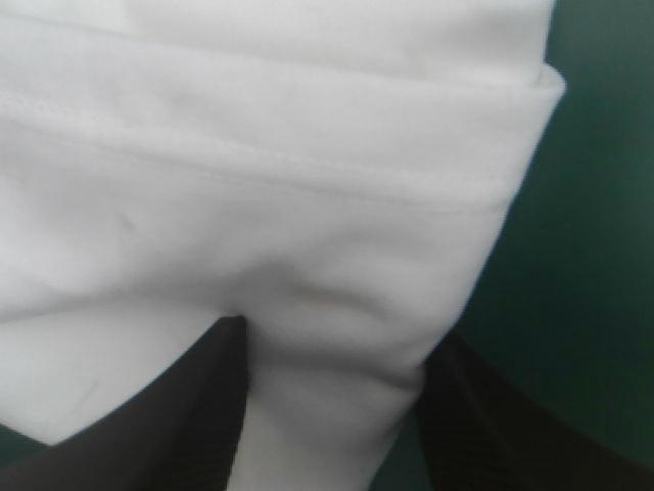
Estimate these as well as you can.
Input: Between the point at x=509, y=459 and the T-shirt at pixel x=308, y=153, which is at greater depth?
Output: T-shirt at pixel x=308, y=153
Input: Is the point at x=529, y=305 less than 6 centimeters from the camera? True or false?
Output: false
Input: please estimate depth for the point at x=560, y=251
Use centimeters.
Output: 10.9
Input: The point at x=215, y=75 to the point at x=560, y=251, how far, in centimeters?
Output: 8.8
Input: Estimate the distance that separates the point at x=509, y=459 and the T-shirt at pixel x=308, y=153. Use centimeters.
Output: 7.5
